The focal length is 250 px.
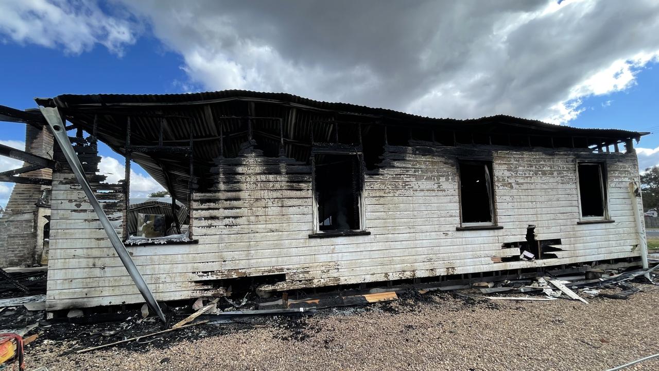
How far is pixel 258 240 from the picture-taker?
4.74m

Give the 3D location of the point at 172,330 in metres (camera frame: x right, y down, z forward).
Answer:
(-2.49, 2.29, 3.96)

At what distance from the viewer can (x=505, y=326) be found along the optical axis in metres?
4.02

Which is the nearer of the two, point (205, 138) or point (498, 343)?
point (498, 343)

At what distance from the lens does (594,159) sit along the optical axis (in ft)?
22.0

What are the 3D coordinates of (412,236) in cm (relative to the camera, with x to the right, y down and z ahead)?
(179, 111, 540)

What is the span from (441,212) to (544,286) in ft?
9.78

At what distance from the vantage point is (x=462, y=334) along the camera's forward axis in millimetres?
3754

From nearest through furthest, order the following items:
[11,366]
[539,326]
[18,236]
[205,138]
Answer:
[11,366]
[539,326]
[205,138]
[18,236]

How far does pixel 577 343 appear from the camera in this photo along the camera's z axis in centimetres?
349

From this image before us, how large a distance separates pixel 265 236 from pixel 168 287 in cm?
186

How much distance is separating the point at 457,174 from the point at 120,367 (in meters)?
6.70

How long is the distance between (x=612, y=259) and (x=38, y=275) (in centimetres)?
1567

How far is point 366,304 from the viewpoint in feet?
16.0

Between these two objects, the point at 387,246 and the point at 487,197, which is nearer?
the point at 387,246

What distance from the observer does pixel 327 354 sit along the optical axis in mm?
3289

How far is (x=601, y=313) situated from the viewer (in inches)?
180

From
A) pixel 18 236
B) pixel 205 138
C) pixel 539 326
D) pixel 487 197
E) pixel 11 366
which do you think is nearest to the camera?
pixel 11 366

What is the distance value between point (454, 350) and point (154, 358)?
3.98 m

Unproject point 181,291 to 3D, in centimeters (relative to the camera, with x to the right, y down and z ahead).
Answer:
(-263, 190, 445)

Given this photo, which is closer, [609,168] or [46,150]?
[609,168]

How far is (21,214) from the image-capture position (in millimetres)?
8969

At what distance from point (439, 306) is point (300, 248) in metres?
2.93
